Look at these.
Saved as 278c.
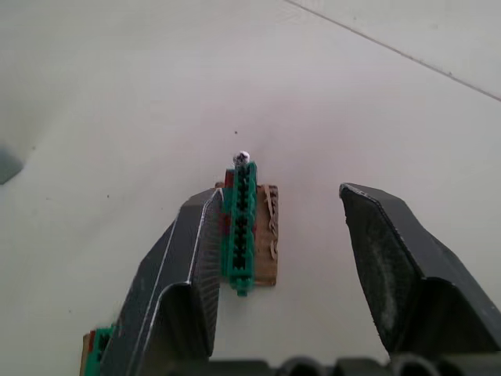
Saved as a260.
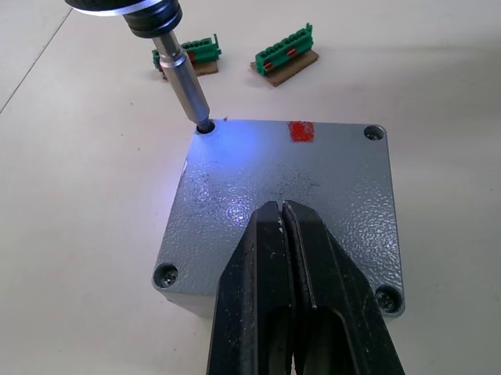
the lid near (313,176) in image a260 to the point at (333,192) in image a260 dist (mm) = 9
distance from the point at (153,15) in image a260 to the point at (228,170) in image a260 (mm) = 52
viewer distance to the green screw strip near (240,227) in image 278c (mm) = 118
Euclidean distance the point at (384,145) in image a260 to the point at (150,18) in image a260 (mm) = 84
